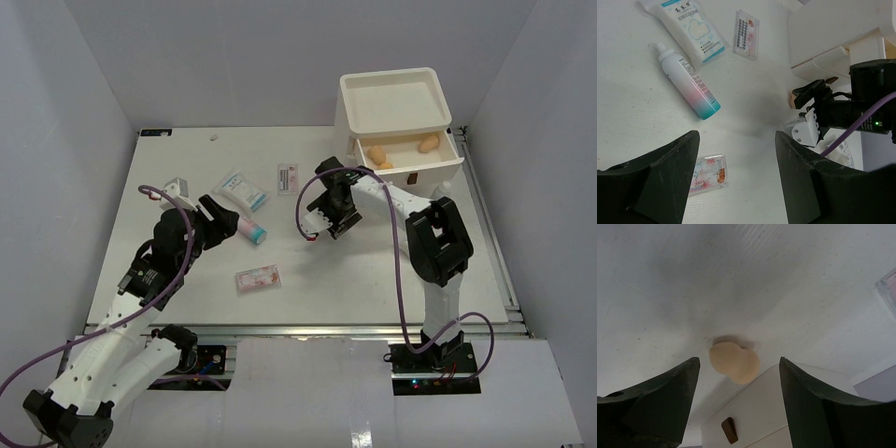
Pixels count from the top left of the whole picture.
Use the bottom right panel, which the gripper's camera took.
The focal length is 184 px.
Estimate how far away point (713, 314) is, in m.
0.154
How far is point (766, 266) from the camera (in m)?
0.131
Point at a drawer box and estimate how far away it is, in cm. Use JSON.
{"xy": [754, 408], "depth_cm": 26.1}
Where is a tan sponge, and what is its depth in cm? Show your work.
Location: (735, 368)
Opposite edges: (712, 346), (757, 374)
Span in pixels = sqrt((757 - 712)^2 + (374 - 346)^2) = 53 px
Actual span ≈ 5.4 cm
Distance from the camera = focal length * actual span / span in pixels = 184 * 5.4 / 53 = 18.7 cm
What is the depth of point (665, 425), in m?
0.088
